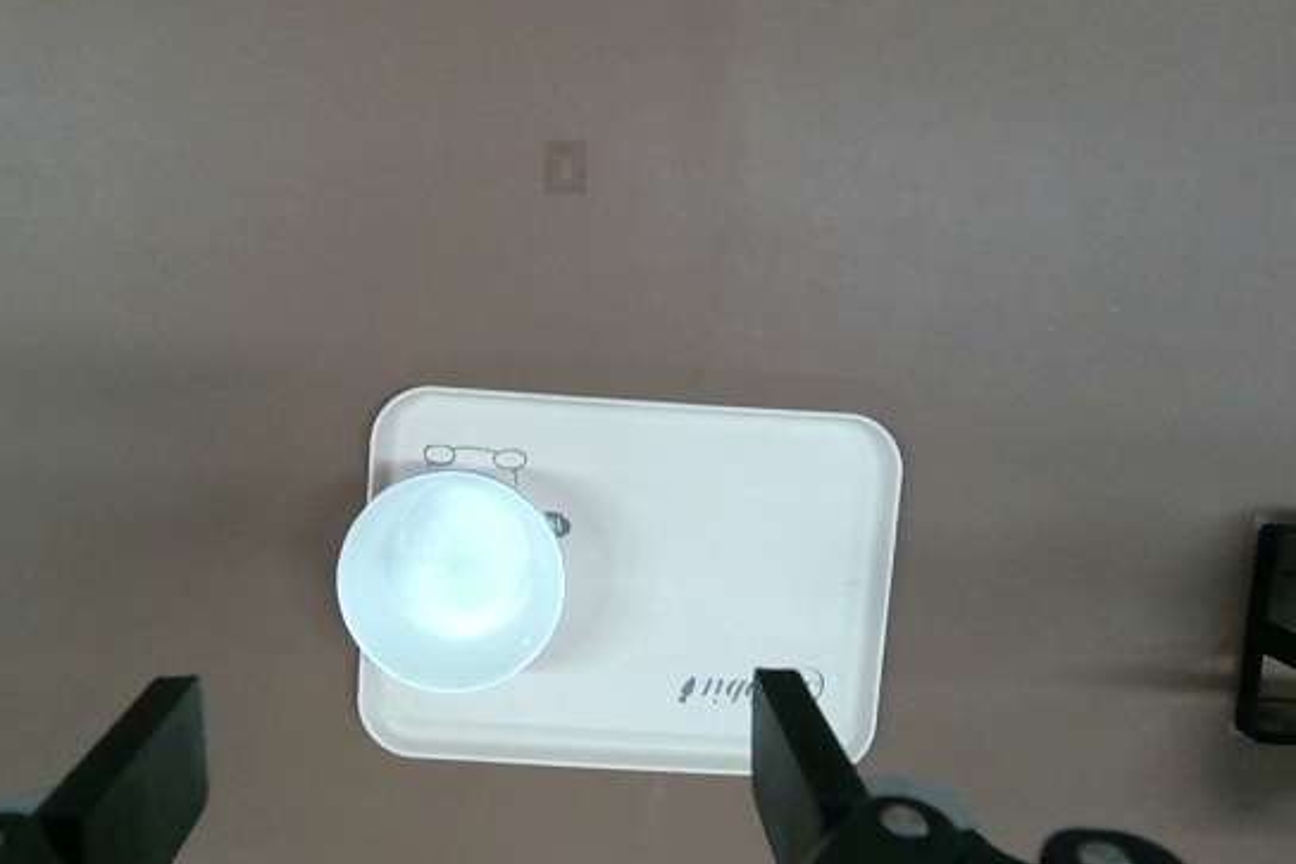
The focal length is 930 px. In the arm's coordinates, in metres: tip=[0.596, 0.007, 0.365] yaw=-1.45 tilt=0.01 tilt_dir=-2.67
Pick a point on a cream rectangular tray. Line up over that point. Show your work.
Cream rectangular tray: at (725, 572)
Spot straight below the gripper: (522, 388)
Error right in the picture ≈ 0.117 m
Error up in the picture ≈ -0.112 m
Picture right, in the arm's axes = (cos(yaw), sin(yaw)) = (cos(-1.45), sin(-1.45)) = (0.121, -0.993)
Picture up, in the arm's axes = (-sin(yaw), cos(yaw)) = (0.993, 0.121)
Move = error right × picture right + error up × picture up = 0.117 × (0.121, -0.993) + (-0.112) × (0.993, 0.121) = (-0.097, -0.130) m
New position = tip + move = (0.596, 0.007) + (-0.097, -0.130) = (0.499, -0.123) m
Distance to move = √((-0.097)² + (-0.130)²) = 0.162 m
Lined up already (within 0.02 m)? 0.162 ≥ 0.02, so no
